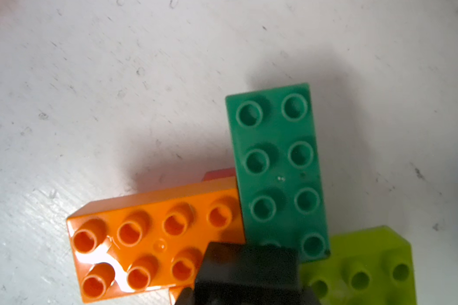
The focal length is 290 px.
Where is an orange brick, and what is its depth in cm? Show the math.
Position in the image: (140, 238)
Edges: (73, 256), (242, 225)
Size in the image = sqrt((242 - 73)**2 + (256 - 225)**2) = 172 px
Actual size ~ 6.3 cm
Distance = focal length * actual size / size in the image = 290 * 6.3 / 172 = 10.6 cm
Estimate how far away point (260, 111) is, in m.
0.106
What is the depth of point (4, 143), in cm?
14.0
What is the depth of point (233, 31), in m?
0.142
